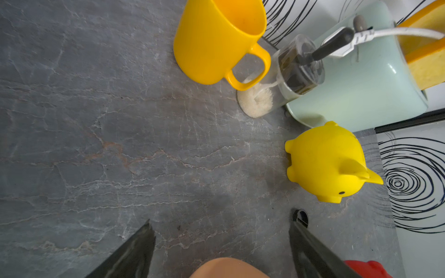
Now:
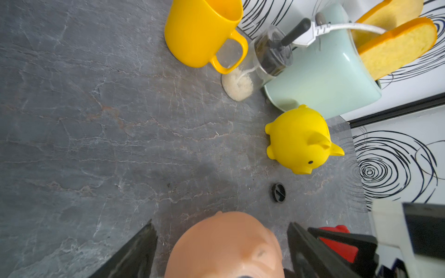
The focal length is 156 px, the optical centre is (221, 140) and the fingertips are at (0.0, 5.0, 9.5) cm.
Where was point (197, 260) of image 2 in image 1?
out of view
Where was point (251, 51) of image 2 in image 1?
[274, 65]
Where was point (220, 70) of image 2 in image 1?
[236, 87]
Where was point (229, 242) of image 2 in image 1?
out of view
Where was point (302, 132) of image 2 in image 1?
[332, 158]
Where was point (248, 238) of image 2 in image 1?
out of view
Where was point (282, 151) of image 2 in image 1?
[306, 176]
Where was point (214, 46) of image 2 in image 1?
[231, 62]
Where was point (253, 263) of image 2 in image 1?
out of view
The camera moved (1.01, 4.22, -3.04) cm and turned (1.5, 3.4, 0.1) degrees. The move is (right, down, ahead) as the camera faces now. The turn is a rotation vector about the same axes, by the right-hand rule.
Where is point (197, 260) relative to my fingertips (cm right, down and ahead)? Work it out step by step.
Same point in image 1: out of view, so can't triangulate
Depth ~ 12.1 cm
Right of the camera ~ -1.8 cm
Down from the camera ~ 8.7 cm
From the fingertips = (right, down, depth) - fingertips = (-1.8, 8.7, 12.1) - (0.0, 5.0, 9.5) = (-1.8, 3.7, 2.6) cm
Would the fingertips close on that exact spot? no
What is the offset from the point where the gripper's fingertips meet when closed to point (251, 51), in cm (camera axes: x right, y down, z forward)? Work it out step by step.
Same point in image 1: (274, 65)
Lens distortion: small
Without the rotation = (274, 65) rotated by (-1.5, -3.4, -0.1) degrees = (263, 71)
Parallax in y = 71 - 51 = 20 px
Pixels from centre = 71 - 140 = -69 px
Depth = (focal length * move down - pixels from centre * move ahead) / parallax = (156 * 4.22 - (-69) * (-3.04)) / 20 = (658.32 - 209.76) / 20 = 448.56 / 20 = 22.4 cm
Right of the camera ~ 4.3 cm
Down from the camera ~ -12.0 cm
From the fingertips = (right, down, depth) - fingertips = (4.3, -12.0, 22.4) - (0.0, 5.0, 9.5) = (4.3, -17.0, 12.9) cm
Would the fingertips close on that exact spot? no
